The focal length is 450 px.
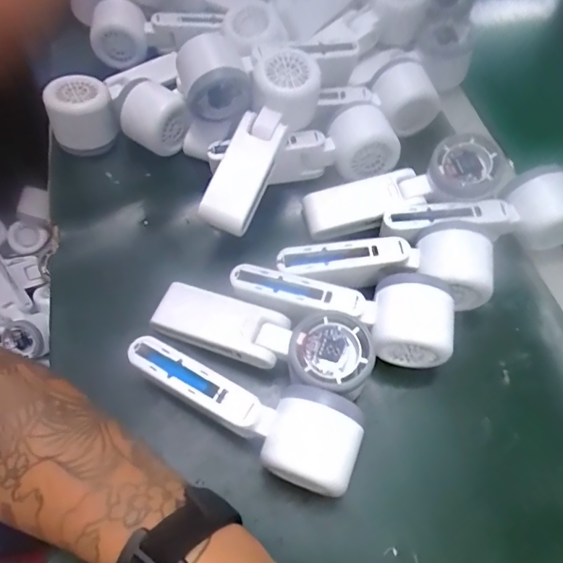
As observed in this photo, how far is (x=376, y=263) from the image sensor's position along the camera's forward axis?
35.3cm

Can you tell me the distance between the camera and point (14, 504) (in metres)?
0.24

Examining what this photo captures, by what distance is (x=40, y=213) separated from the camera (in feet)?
2.19

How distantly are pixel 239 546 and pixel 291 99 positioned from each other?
322 millimetres

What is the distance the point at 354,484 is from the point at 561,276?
246 mm

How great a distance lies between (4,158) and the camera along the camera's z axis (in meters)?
0.58

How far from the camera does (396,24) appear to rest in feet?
1.52

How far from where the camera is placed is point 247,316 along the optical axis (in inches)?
13.22

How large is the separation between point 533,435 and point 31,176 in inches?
25.47

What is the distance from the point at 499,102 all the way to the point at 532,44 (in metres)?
0.14

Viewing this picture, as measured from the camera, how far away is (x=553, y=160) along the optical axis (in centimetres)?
120.2

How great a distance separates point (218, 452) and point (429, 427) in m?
0.16

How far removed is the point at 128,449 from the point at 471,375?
253mm

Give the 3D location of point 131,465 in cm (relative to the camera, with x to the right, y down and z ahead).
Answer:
(-8.2, 10.1, 24.8)

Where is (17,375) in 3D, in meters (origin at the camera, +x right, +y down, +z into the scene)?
(-0.163, 0.058, 0.281)

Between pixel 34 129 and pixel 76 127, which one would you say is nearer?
pixel 76 127

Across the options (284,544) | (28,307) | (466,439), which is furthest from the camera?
(28,307)

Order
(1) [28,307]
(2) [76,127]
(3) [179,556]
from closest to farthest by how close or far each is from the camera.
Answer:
1. (3) [179,556]
2. (2) [76,127]
3. (1) [28,307]

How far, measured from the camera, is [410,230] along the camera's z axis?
1.214 ft

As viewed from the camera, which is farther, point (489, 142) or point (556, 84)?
point (556, 84)

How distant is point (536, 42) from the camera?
42.69 inches

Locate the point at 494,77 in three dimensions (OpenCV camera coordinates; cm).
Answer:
(52.4, -50.1, 111.4)

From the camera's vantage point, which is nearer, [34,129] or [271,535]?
[271,535]
